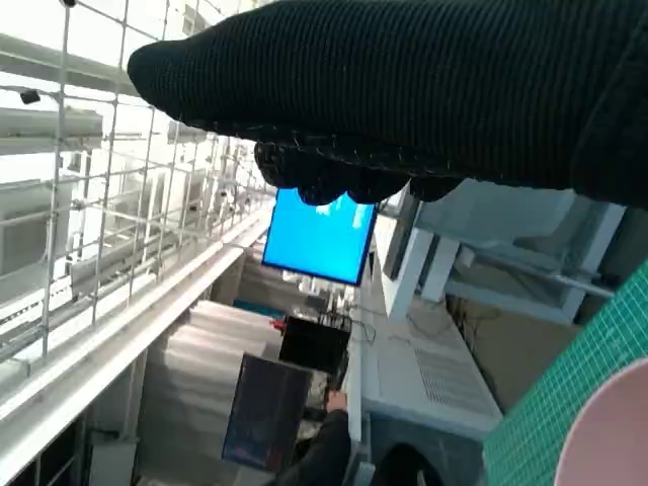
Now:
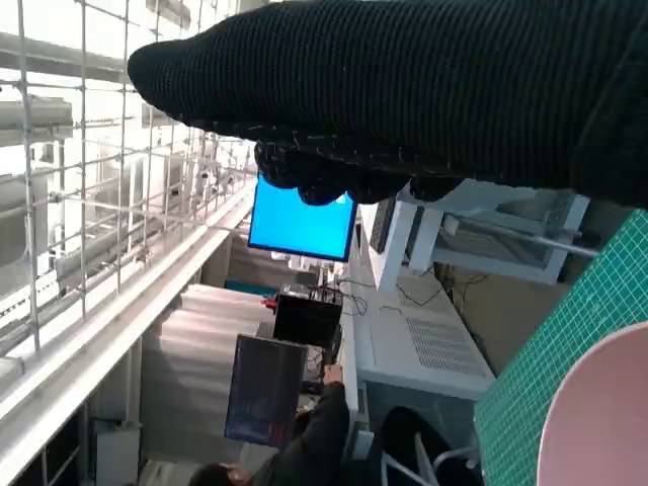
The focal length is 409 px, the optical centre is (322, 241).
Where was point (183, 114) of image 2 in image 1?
on the gripper
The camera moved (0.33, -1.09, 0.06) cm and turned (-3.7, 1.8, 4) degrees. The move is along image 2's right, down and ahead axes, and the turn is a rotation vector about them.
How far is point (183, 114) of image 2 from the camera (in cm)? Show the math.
In image 1: it moves with the camera, so can't triangulate
Depth by eye: about 7.9 cm
